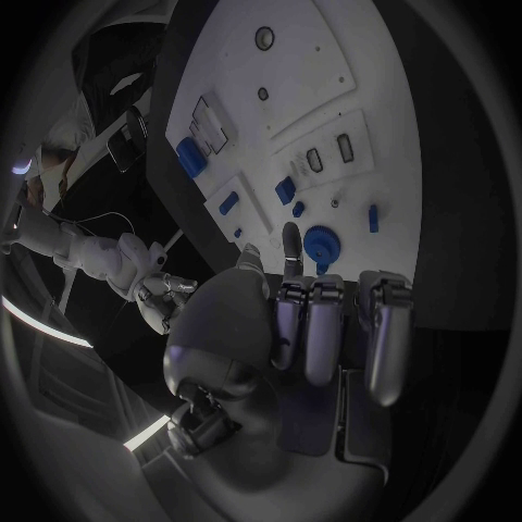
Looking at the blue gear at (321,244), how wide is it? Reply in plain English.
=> 4.8 centimetres or so.
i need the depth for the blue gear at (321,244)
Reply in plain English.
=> The camera is 19.7 centimetres from the blue gear at (321,244).
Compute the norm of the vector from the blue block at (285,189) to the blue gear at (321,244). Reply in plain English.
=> Estimated: 8.0 centimetres.
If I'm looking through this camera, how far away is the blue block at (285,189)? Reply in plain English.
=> It's roughly 16.5 centimetres from the lens.
